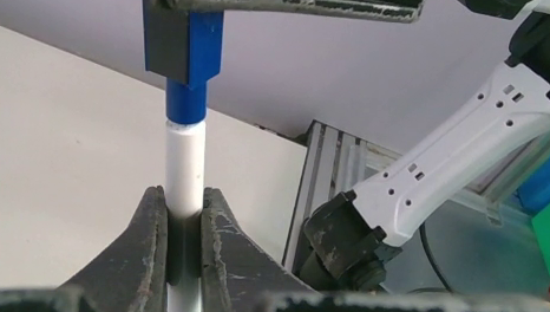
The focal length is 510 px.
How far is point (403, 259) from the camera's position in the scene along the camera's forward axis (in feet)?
2.357

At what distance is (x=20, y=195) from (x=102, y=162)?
0.378ft

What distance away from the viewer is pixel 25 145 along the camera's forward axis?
621 millimetres

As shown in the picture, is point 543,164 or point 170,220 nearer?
point 170,220

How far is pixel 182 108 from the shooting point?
0.339ft

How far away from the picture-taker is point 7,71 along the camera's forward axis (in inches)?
27.60

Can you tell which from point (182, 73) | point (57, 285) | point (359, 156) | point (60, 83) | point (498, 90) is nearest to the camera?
point (182, 73)

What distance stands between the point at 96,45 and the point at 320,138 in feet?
1.335

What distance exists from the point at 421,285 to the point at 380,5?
62.9cm

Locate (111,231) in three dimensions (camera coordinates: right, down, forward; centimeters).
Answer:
(-19.4, 8.9, 58.2)

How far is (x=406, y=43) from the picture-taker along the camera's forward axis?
0.749 metres

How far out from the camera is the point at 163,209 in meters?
0.119

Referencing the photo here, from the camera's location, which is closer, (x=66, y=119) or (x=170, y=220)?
(x=170, y=220)

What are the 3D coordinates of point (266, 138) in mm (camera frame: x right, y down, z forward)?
(-17, -27, 793)

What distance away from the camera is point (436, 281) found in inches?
28.02

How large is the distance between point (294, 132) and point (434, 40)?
26.3 cm

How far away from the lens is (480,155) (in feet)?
1.580

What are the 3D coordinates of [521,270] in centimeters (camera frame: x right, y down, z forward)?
(33.9, 15.9, 78.0)

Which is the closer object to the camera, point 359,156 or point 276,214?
point 276,214

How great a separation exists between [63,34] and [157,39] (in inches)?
32.34

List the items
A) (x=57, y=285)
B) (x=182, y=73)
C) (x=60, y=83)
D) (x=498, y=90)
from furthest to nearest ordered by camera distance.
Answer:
(x=60, y=83) → (x=57, y=285) → (x=498, y=90) → (x=182, y=73)

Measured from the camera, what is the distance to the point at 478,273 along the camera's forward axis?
745mm

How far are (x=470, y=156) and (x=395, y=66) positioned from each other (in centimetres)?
31.9
